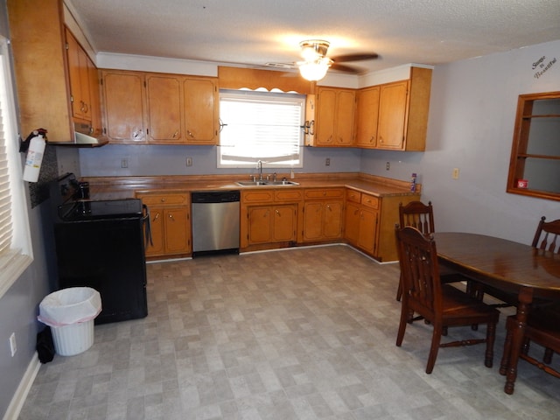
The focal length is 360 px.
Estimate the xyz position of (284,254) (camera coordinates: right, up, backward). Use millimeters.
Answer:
(64, -585, -4820)

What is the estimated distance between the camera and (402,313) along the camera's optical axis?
2.71 meters

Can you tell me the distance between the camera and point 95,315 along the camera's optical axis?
2588 millimetres

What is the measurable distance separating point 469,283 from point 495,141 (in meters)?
1.49

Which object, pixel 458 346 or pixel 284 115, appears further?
pixel 284 115

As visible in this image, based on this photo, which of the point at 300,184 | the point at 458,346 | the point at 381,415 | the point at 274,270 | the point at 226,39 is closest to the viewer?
the point at 381,415

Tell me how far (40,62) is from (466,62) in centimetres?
389

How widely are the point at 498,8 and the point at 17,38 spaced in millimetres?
3054

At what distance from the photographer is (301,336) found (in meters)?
2.85

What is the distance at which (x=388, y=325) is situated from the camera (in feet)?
9.96

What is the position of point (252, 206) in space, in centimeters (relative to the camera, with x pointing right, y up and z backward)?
(-35, 5, -468)

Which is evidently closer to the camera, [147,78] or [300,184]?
[147,78]

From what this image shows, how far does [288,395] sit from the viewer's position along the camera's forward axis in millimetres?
2207

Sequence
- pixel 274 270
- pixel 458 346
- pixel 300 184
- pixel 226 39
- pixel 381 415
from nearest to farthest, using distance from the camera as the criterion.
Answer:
pixel 381 415
pixel 458 346
pixel 226 39
pixel 274 270
pixel 300 184

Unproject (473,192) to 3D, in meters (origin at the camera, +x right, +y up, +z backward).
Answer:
(2.05, 0.18, -3.84)

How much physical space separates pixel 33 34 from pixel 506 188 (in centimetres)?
401

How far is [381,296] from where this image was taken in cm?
360

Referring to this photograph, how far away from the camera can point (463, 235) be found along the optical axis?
3.13 metres

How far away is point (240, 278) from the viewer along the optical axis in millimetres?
3965

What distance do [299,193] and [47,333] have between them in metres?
3.20

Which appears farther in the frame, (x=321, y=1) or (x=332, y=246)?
(x=332, y=246)

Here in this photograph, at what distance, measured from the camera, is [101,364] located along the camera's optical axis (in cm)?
246

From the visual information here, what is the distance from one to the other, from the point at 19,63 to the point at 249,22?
160cm
